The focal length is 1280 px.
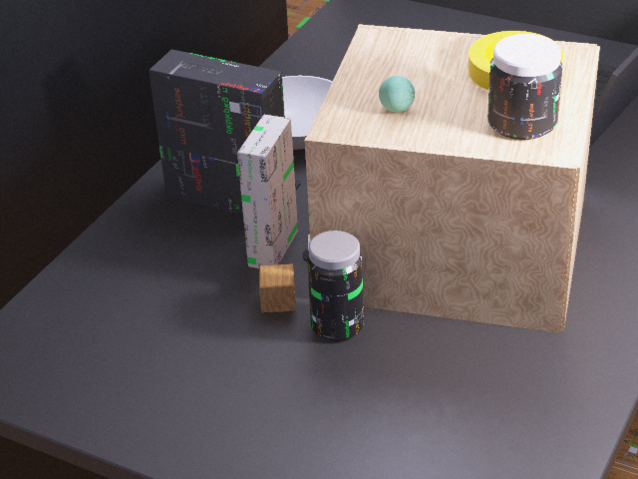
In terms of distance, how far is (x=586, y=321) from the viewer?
1566 mm

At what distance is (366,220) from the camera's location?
152.1 centimetres

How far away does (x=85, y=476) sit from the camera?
2188 millimetres

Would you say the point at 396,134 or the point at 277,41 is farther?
the point at 277,41

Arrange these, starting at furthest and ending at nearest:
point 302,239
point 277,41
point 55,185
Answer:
1. point 277,41
2. point 55,185
3. point 302,239

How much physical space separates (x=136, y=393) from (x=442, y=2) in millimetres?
1030

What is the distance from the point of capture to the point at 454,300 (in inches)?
61.54

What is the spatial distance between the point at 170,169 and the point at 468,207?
488 mm

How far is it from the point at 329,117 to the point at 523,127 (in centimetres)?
23.0

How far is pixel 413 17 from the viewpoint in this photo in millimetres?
2204

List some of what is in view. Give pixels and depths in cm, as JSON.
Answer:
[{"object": "cube", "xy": [277, 288], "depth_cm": 158.0}, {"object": "ball", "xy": [397, 93], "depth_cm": 148.4}]

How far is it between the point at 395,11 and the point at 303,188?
0.544 meters

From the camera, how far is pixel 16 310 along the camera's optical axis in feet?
5.337

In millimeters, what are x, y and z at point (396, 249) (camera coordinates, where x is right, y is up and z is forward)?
(93, -13, 1537)

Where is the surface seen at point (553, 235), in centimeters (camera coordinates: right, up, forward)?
(26.9, 0.5, 146.7)

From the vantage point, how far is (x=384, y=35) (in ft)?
5.454

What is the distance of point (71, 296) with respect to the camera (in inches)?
64.74

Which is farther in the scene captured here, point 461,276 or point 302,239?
point 302,239
